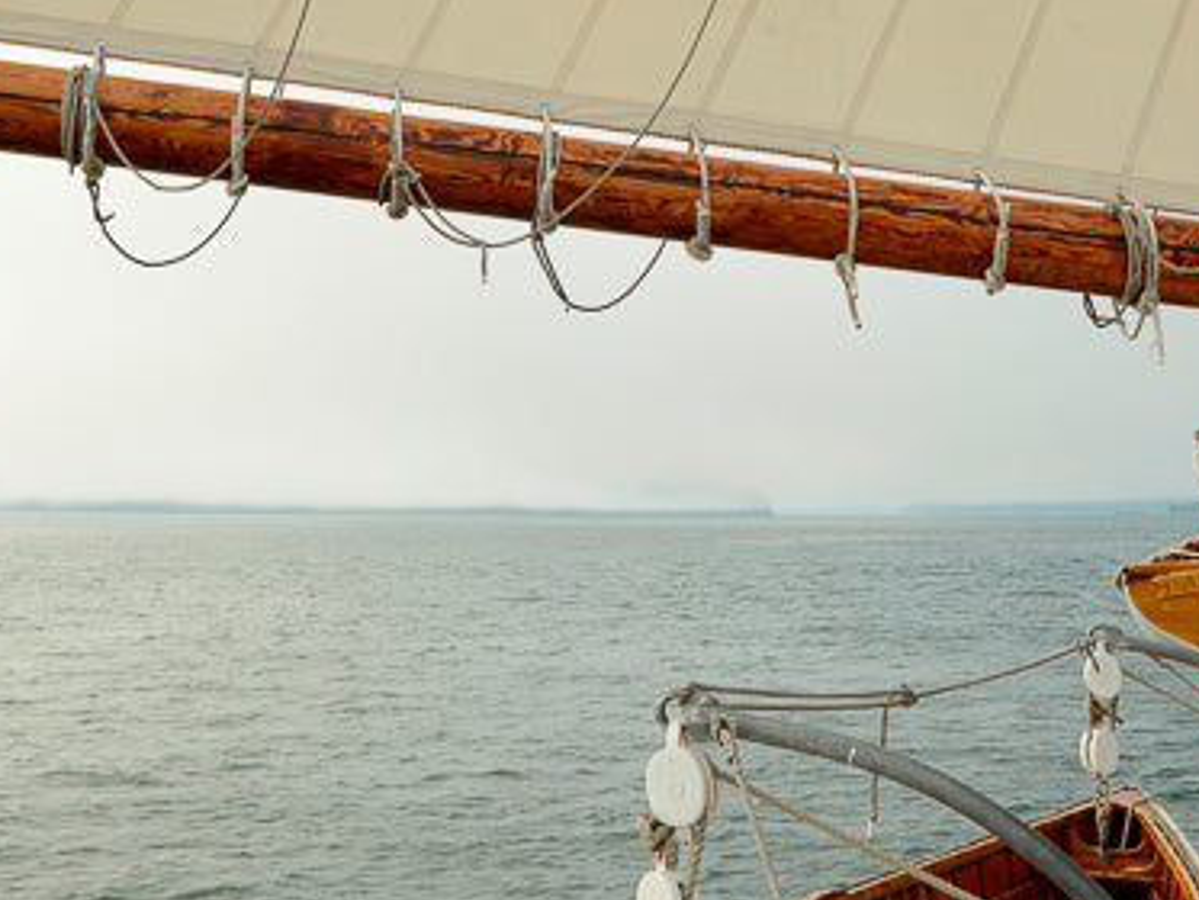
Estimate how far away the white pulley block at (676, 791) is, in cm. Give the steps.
Endpoints: (681, 741), (681, 832)
Real size ≈ 21.8 cm
Size in pixels = 832 - 741 = 91 px
Focal length ≈ 1850 px
Depth = focal length · real size / size in pixels = 1850 · 21.8 / 91 = 443.2 cm
